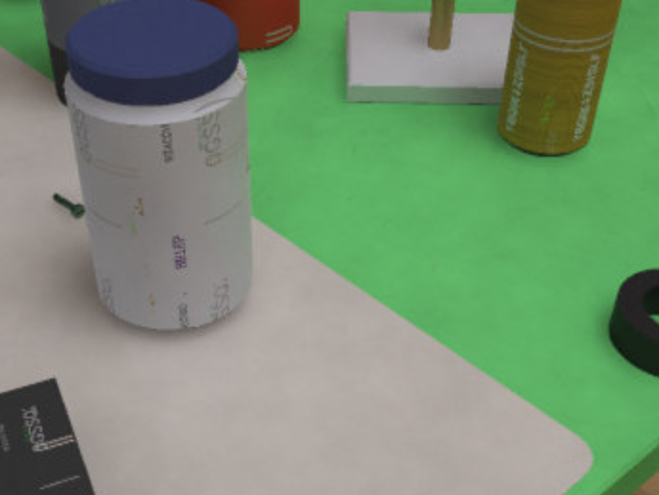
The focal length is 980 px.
The point at (33,169) is it farther from camera than the point at (212,169)? (Y/N)
Y
The point at (195,130) is it farther from camera than the point at (589,23)? (Y/N)
N
The jar near (163,157) is it farther from camera than the point at (71,245)? (Y/N)
N
How far from the camera would you say the point at (188,272) is (inches)?
16.4 inches
dist the jar near (163,157) to the point at (195,130) (inches)?
0.6 inches
